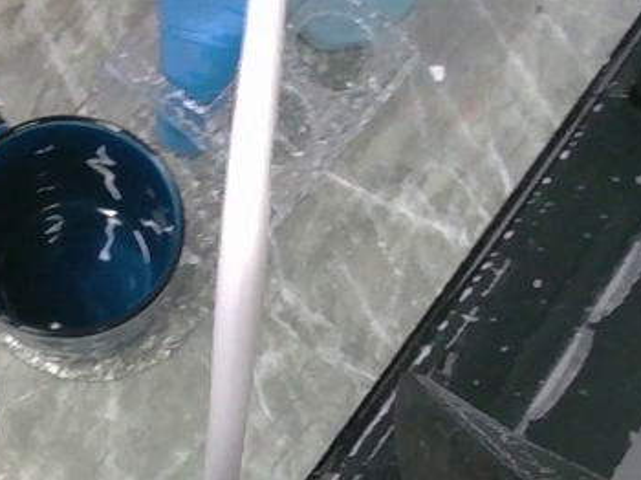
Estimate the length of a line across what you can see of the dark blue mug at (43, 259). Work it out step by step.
True span: about 9.1 cm
Opposite edges: (23, 341), (80, 117)
Apparent span = sqrt((80 - 23)^2 + (341 - 117)^2) = 231 px
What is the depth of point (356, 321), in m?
0.403
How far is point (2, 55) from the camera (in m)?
0.407
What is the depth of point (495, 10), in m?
0.455
